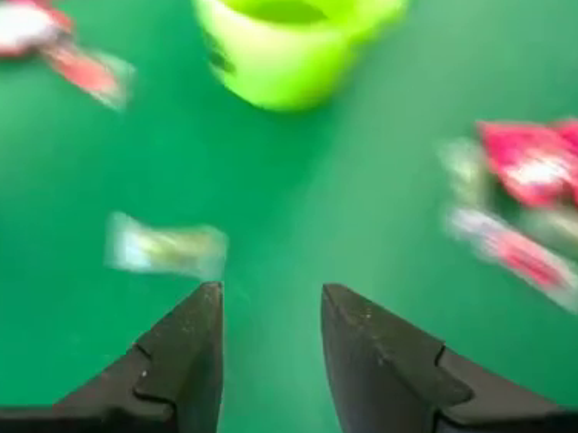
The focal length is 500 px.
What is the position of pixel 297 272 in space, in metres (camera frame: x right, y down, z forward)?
(0.005, 0.040, 0.363)

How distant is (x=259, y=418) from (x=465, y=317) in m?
0.16

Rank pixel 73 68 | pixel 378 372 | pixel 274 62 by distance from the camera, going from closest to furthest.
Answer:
pixel 378 372
pixel 274 62
pixel 73 68

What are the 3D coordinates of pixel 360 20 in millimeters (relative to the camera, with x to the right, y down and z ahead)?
(41, -115, 299)

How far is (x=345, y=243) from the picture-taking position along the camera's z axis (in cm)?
37.4

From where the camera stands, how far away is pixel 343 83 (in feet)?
1.37

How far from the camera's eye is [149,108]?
0.39 metres

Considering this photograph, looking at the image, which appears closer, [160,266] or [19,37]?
[160,266]

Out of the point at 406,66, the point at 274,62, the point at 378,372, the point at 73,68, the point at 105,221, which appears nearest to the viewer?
the point at 378,372

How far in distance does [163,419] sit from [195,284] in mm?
305

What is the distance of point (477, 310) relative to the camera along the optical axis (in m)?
0.37

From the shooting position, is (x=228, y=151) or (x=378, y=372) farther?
(x=228, y=151)

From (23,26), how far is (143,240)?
0.20m

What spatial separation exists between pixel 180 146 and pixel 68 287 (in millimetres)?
135

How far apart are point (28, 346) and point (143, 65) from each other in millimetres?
236

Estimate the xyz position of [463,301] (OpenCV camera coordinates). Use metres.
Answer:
(0.123, 0.061, 0.372)

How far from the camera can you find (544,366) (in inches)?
14.37

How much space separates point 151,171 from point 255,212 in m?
0.09

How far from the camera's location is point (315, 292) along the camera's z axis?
0.36m

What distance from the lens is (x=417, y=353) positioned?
75 millimetres

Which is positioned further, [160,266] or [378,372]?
[160,266]

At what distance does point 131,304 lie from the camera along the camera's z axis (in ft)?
1.12

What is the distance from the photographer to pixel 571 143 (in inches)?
16.00
